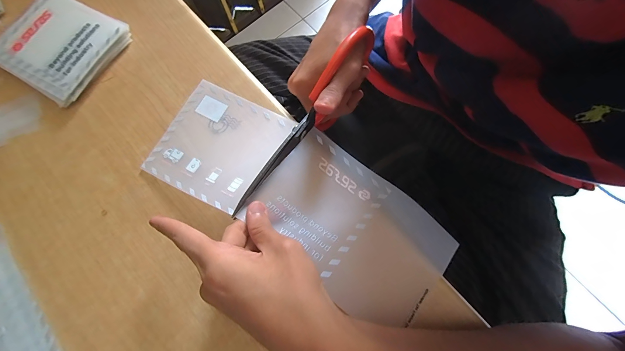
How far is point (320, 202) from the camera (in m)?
0.236
